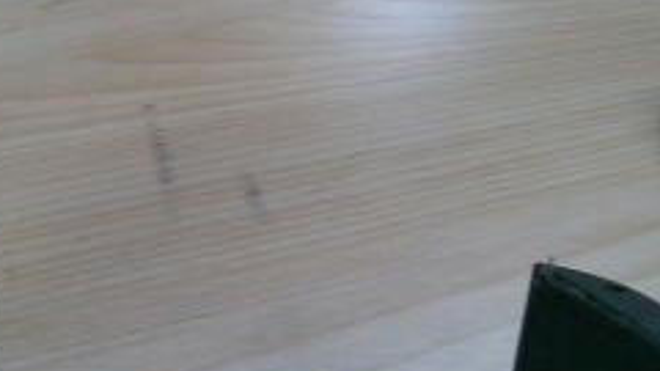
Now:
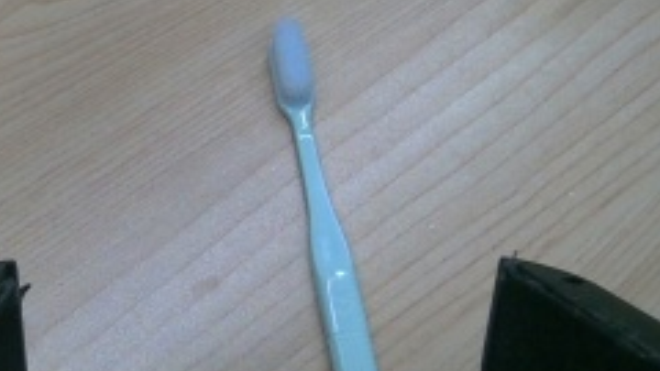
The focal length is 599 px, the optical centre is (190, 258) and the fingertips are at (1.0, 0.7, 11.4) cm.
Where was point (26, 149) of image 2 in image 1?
[337, 123]
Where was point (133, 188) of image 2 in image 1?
[473, 201]
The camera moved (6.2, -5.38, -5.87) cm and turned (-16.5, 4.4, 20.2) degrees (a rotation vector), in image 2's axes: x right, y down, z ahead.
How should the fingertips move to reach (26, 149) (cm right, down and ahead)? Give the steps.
Same point in image 1: (337, 123)
Lens distortion: small
With the camera's turn undone = (337, 123) rotated by (16.5, -4.4, -20.2) degrees = (211, -112)
Disparity in y = -112 - 149 = -261 px
Pixels from centre = -112 - 258 = -370 px
Depth = (focal length * move down - pixels from centre * move ahead) / disparity = (599 * (-5.38) - (-370) * (-5.87)) / (-261) = (-3222.62 - 2171.9) / (-261) = -5394.52 / (-261) = 20.7 cm
Right of the camera = (x - centre x) * depth / focal length = (26 - 190) * 20.7 / 599 = -5.7 cm
Down from the camera = (y - centre y) * depth / focal length = (149 - 258) * 20.7 / 599 = -3.8 cm
From the fingertips = (right, down, depth) - fingertips = (-5.7, -3.8, 20.7) - (1.0, 0.7, 11.4) = (-6.7, -4.5, 9.3) cm
If I closed now, would that point be between the fingertips? no
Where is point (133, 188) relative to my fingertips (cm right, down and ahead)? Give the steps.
Same point in image 1: (473, 201)
Lens distortion: small
With the camera's turn undone = (473, 201) rotated by (16.5, -4.4, -20.2) degrees = (373, -71)
Disparity in y = -71 - 188 = -259 px
Pixels from centre = -71 - 258 = -329 px
Depth = (focal length * move down - pixels from centre * move ahead) / disparity = (599 * (-5.38) - (-329) * (-5.87)) / (-259) = (-3222.62 - 1931.23) / (-259) = -5153.85 / (-259) = 19.9 cm
Right of the camera = (x - centre x) * depth / focal length = (133 - 190) * 19.9 / 599 = -1.9 cm
Down from the camera = (y - centre y) * depth / focal length = (188 - 258) * 19.9 / 599 = -2.3 cm
From the fingertips = (right, down, depth) - fingertips = (-1.9, -2.3, 19.9) - (1.0, 0.7, 11.4) = (-2.9, -3.0, 8.5) cm
If I closed now, would that point be between the fingertips? no
